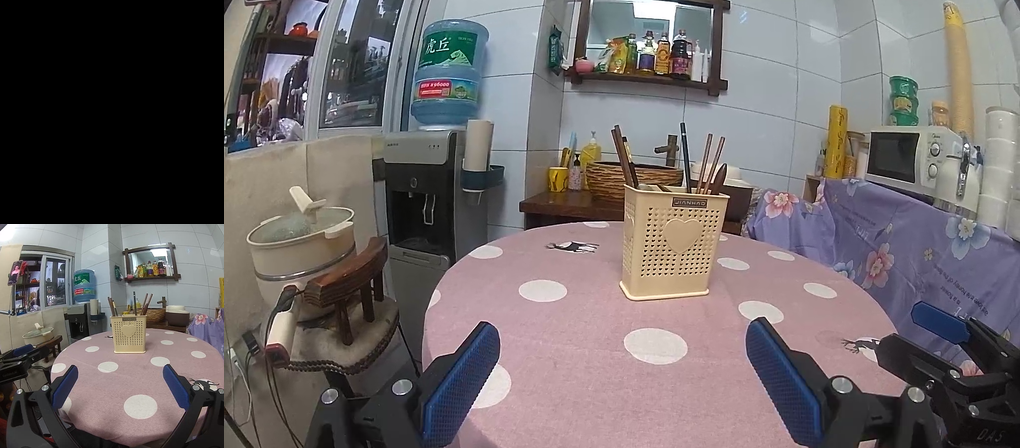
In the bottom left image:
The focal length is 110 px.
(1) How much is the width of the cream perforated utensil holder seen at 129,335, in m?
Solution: ~0.130 metres
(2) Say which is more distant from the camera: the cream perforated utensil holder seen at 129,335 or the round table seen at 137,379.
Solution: The cream perforated utensil holder
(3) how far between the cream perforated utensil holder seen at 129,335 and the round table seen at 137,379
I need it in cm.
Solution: ~18.7 centimetres
